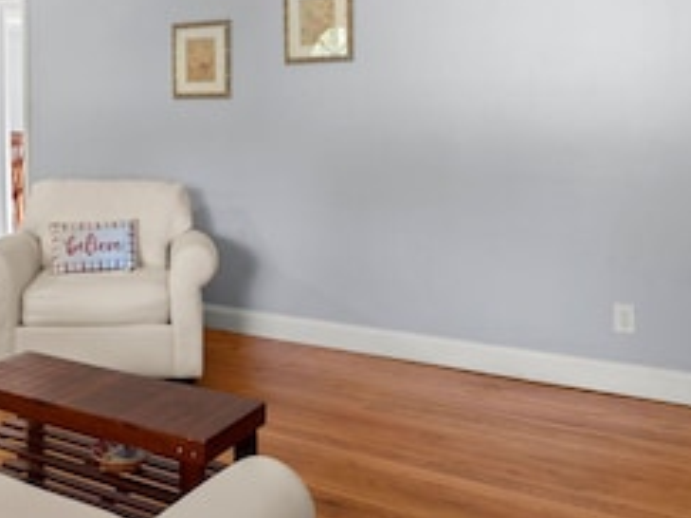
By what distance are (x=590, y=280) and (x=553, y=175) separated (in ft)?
1.53

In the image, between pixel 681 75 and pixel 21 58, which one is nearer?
pixel 681 75

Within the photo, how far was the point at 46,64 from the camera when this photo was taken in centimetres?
490

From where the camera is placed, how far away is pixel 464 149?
3.96m

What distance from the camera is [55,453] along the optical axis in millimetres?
2577

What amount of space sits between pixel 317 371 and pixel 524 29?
182 cm

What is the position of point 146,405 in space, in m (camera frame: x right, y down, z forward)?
(-0.57, 0.41, 2.30)

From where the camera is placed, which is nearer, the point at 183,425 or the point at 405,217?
the point at 183,425

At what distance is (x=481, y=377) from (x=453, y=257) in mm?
544

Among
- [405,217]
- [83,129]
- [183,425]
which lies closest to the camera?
[183,425]

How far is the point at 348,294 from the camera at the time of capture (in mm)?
4325

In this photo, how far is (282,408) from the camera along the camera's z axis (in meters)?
3.52

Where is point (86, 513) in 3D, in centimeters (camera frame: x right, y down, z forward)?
(-50, 48, 156)

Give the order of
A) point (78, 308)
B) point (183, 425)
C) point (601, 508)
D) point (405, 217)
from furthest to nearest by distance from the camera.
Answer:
1. point (405, 217)
2. point (78, 308)
3. point (601, 508)
4. point (183, 425)

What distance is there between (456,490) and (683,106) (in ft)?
5.90

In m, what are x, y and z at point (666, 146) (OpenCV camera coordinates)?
(1.24, -0.48, 3.61)

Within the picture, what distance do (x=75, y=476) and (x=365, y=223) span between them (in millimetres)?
2140

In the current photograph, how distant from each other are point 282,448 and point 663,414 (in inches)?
60.8

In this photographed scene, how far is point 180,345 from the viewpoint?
3.60 meters

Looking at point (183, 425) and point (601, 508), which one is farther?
point (601, 508)

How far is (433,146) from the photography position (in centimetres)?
401

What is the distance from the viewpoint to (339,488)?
285 cm

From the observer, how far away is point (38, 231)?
392cm
